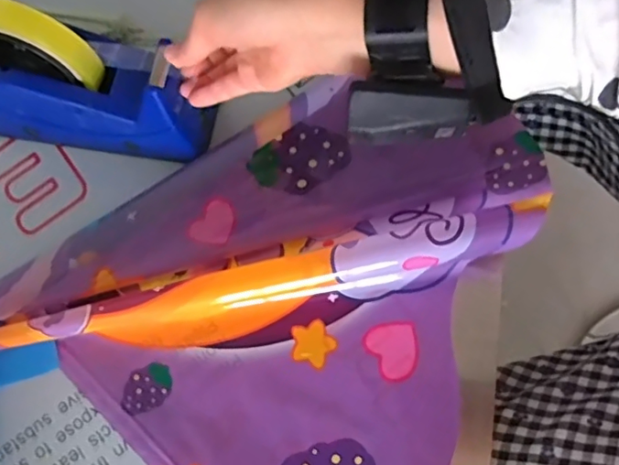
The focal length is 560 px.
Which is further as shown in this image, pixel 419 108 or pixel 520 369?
pixel 520 369

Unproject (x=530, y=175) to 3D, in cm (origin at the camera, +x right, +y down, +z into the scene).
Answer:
(18.3, -4.7, 45.6)

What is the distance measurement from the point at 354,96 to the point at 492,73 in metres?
0.075

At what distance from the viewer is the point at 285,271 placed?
413 millimetres

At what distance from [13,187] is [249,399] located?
0.289 m

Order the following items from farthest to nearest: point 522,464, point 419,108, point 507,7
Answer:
1. point 522,464
2. point 419,108
3. point 507,7

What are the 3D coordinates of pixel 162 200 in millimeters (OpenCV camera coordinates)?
(-120, -26, 476)

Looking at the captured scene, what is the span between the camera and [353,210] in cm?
46.6

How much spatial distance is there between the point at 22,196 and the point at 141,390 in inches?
8.28

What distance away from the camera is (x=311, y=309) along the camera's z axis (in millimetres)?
453

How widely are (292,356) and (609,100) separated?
0.284 metres

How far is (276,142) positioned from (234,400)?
21.7cm

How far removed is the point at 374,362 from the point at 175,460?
0.566 feet

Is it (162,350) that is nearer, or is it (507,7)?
(507,7)

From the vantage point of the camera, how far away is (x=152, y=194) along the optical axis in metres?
0.477

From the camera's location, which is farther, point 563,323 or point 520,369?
point 563,323

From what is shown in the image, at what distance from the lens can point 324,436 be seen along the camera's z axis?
1.386ft

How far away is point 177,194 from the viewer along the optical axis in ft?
1.565

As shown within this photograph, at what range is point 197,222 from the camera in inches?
18.50

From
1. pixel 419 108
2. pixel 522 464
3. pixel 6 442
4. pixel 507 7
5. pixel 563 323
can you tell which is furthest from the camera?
pixel 563 323

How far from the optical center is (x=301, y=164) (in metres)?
0.481

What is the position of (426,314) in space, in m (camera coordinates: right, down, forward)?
(0.094, 0.066, 0.442)

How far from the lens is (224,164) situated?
48.5 cm
